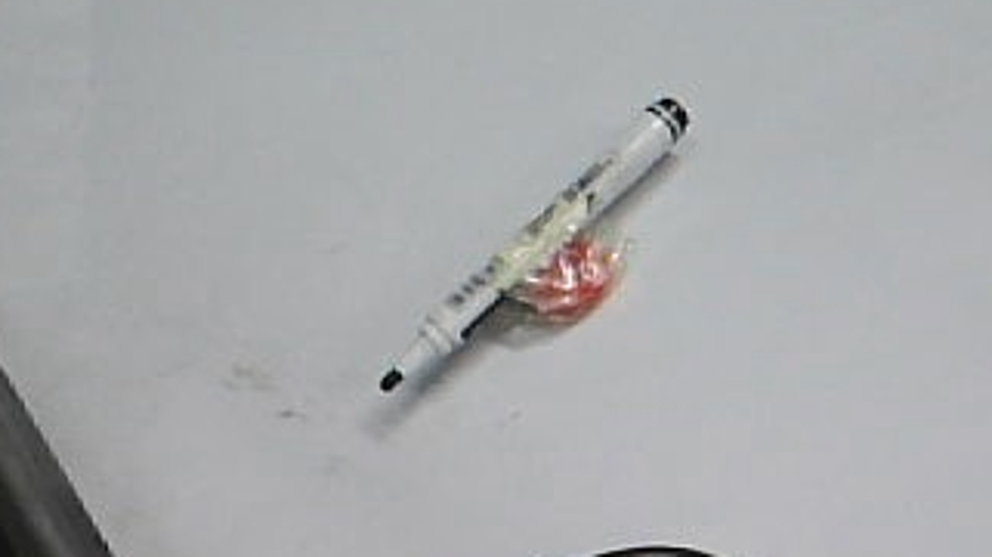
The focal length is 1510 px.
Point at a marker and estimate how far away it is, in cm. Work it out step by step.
Pixel: (610, 177)
Edges: (381, 388), (682, 108)
Size in pixels = √((682 - 381)² + (388 - 108)²) = 411 px
Real size ≈ 13.6 cm
Distance from the camera = focal length · real size / size in pixels = 1510 · 13.6 / 411 = 50.0 cm
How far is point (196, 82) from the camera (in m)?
0.633
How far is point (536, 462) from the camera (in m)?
0.458
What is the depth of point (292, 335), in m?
0.529
